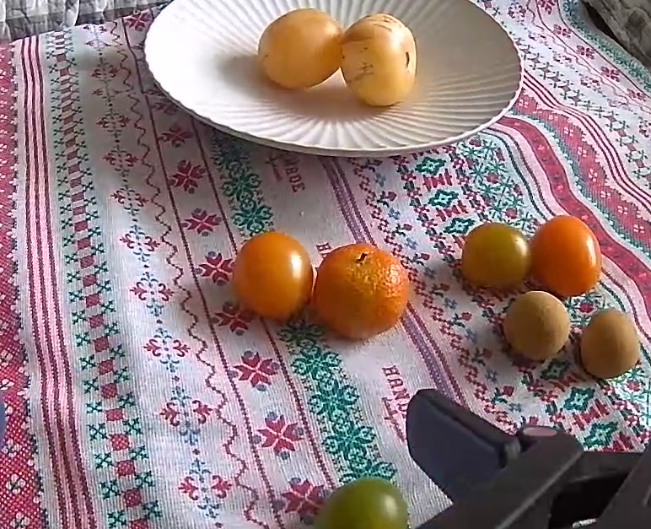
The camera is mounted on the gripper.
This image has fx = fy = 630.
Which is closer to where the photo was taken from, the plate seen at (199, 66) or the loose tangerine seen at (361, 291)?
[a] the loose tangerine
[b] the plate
[a]
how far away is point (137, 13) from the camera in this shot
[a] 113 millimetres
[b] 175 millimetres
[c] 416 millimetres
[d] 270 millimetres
[c]
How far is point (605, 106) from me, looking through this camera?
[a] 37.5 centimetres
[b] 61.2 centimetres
[a]
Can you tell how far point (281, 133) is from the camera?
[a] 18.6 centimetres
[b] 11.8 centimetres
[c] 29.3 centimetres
[c]
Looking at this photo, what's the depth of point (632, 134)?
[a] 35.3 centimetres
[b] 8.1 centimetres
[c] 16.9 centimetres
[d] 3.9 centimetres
[a]
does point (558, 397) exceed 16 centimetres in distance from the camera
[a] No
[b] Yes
[b]
